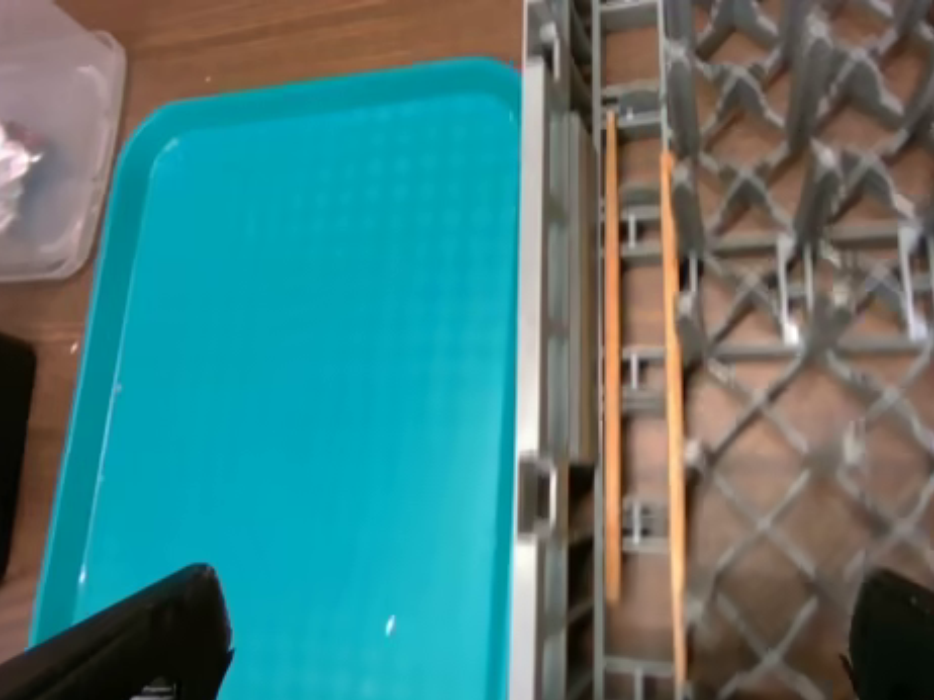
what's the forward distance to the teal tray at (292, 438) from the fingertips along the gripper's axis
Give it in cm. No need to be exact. 23 centimetres
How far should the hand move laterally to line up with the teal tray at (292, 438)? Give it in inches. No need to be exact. left 5 inches
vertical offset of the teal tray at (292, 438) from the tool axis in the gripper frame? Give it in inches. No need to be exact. down 4 inches
